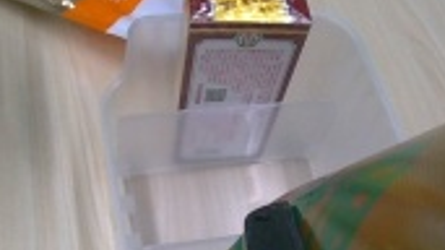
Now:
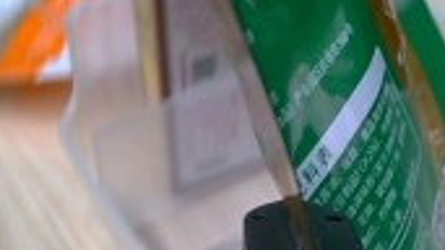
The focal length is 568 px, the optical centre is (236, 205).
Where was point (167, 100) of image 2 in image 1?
[182, 110]
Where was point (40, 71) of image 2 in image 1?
[111, 25]
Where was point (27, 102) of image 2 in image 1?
[96, 41]
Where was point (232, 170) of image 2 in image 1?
[223, 158]
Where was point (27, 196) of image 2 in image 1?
[73, 121]
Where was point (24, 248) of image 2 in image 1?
[59, 163]
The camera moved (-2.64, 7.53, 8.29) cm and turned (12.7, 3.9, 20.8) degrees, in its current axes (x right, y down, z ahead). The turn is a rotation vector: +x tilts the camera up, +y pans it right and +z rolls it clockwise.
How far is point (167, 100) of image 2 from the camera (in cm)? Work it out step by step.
Match in image 1: (182, 110)
Lens distortion: small
With the camera's turn undone = (182, 110) rotated by (-12.7, -3.9, -20.8) degrees = (136, 266)
Shift in y = 266 - 100 = 166 px
Pixels from centre = 266 - 205 = 61 px
Depth = (focal length * move down - pixels from centre * move ahead) / shift = (568 * 7.53 - 61 * 8.29) / 166 = (4277.04 - 505.69) / 166 = 3771.35 / 166 = 22.7 cm
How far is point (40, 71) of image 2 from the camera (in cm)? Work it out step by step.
Match in image 1: (111, 25)
Lens distortion: small
With the camera's turn undone = (111, 25) rotated by (-12.7, -3.9, -20.8) degrees = (43, 213)
Shift in y = 213 - 71 = 142 px
Pixels from centre = 213 - 205 = 8 px
Depth = (focal length * move down - pixels from centre * move ahead) / shift = (568 * 7.53 - 8 * 8.29) / 142 = (4277.04 - 66.32) / 142 = 4210.72 / 142 = 29.7 cm
